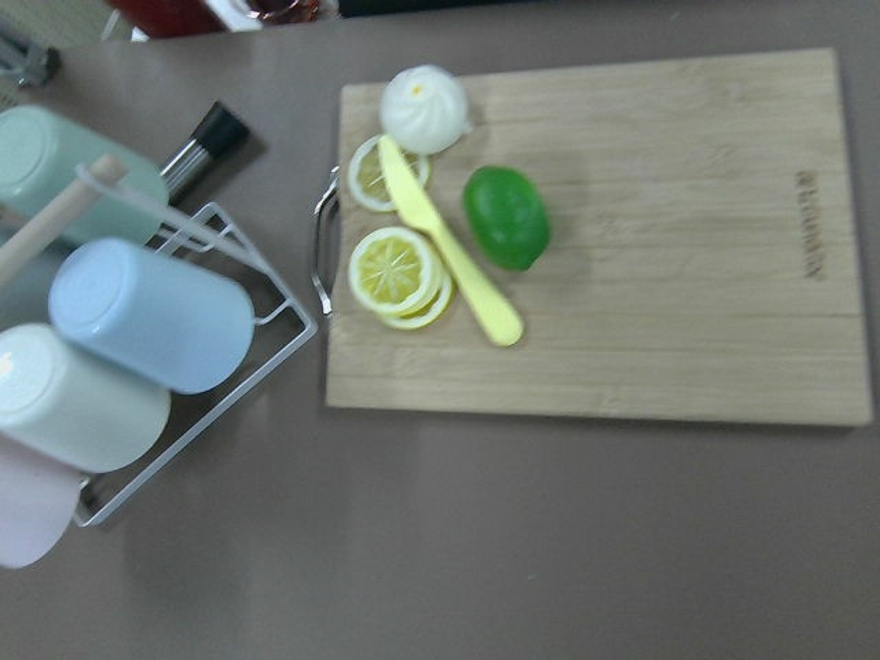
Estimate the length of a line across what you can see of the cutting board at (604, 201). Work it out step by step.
True size ≈ 23.4 cm
Edge pixels: (598, 417), (609, 66)
Apparent size = √((609 - 598)² + (417 - 66)²) = 351 px
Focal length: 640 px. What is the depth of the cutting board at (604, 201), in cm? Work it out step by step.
Depth = focal length · true size / apparent size = 640 · 23.4 / 351 = 42.7 cm
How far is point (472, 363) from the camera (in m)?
0.41
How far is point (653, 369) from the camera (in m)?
0.39
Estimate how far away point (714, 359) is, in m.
0.38
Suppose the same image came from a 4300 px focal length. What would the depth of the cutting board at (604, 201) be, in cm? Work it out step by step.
Depth = focal length · true size / apparent size = 4300 · 23.4 / 351 = 286.7 cm
